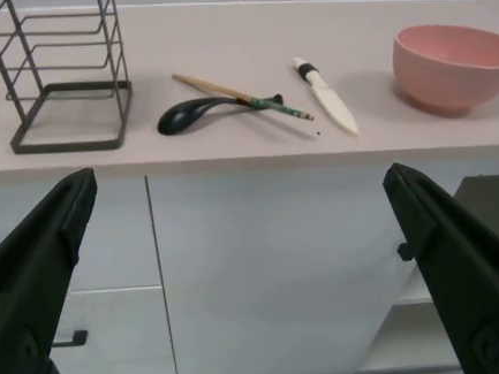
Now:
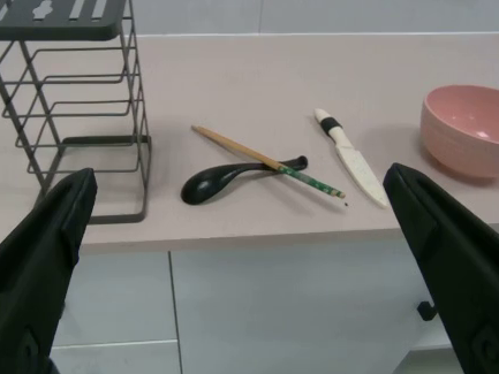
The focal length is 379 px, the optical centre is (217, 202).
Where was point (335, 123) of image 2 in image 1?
[312, 68]
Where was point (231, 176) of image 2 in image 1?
[205, 108]
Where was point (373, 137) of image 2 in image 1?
[350, 81]
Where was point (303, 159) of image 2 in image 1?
[279, 97]
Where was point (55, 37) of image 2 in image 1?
out of view
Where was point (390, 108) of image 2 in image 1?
[368, 59]
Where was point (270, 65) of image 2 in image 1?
[253, 26]
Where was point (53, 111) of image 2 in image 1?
[38, 64]
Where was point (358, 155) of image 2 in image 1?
[333, 93]
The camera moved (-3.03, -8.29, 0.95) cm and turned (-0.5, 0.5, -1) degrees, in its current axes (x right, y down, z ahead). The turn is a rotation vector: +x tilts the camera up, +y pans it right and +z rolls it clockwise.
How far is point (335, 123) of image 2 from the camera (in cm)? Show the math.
Match in image 1: (312, 68)
Lens distortion: small
Without the rotation = (312, 68) rotated by (0.5, -0.5, 1) degrees = (311, 66)
Parallax in y = 66 - 123 = -57 px
Pixels from centre = 66 - 202 = -136 px
Depth = (focal length * move down - pixels from centre * move ahead) / parallax = (379 * (-8.29) - (-136) * 0.95) / (-57) = (-3141.91 - (-129.2)) / (-57) = -3012.71 / (-57) = 52.9 cm
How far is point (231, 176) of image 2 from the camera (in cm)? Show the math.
Match in image 1: (205, 108)
Lens distortion: small
Without the rotation = (205, 108) rotated by (0.5, -0.5, 1) degrees = (203, 104)
Parallax in y = 104 - 176 = -72 px
Pixels from centre = 104 - 202 = -98 px
Depth = (focal length * move down - pixels from centre * move ahead) / parallax = (379 * (-8.29) - (-98) * 0.95) / (-72) = (-3141.91 - (-93.1)) / (-72) = -3048.81 / (-72) = 42.3 cm
